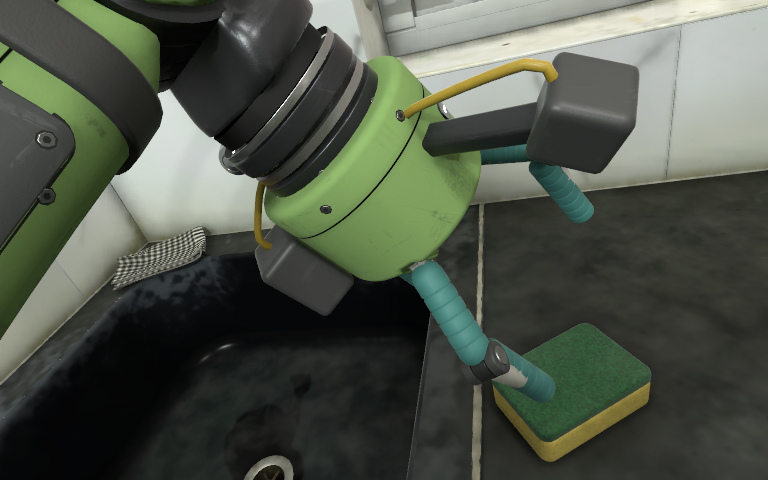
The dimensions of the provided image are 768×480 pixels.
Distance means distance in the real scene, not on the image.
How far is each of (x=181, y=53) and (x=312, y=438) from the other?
0.552m

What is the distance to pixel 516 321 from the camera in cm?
42.2

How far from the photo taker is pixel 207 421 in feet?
2.144

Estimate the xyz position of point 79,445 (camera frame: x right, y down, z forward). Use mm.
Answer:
(-376, 254, 555)

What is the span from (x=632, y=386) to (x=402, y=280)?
0.348 meters

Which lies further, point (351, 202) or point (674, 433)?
point (674, 433)

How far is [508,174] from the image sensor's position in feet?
1.909

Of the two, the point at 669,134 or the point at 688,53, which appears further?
the point at 669,134

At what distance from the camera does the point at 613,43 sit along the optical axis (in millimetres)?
475

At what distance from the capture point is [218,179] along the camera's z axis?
672 millimetres

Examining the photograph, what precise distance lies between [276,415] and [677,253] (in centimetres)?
53.6

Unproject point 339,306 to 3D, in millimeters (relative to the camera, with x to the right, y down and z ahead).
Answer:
(-67, 100, 675)

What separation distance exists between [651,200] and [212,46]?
0.529 meters

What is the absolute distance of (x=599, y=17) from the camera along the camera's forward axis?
0.545m

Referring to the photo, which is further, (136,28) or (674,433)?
(674,433)

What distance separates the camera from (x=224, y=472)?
0.582 meters

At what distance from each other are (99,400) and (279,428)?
0.235 metres

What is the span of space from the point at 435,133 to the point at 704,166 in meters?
0.519

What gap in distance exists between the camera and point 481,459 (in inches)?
12.74

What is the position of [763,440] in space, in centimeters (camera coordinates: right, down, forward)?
(24.3, 12.8, 28.8)

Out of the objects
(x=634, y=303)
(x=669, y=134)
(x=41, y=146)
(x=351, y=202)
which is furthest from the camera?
(x=669, y=134)

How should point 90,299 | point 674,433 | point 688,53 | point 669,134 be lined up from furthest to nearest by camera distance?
point 90,299 → point 669,134 → point 688,53 → point 674,433

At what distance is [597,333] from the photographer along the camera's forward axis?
0.349m
